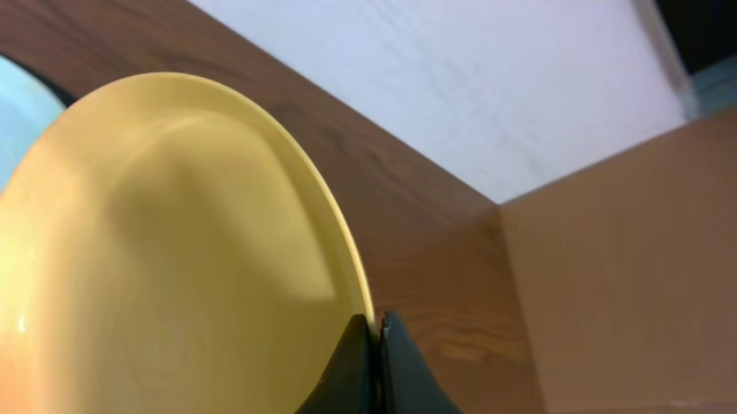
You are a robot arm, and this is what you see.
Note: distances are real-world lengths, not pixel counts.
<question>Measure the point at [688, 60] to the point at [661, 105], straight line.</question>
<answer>8.8 centimetres</answer>
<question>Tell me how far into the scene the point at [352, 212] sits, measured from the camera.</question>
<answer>49.9 centimetres</answer>
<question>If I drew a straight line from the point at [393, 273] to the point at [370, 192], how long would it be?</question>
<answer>12.1 centimetres</answer>
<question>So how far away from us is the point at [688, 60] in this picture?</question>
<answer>53.9 centimetres</answer>
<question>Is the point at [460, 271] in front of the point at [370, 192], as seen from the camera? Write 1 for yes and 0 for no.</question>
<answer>0</answer>
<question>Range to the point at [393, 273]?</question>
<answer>50.7 centimetres</answer>
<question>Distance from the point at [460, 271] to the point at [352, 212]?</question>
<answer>24.3 centimetres</answer>
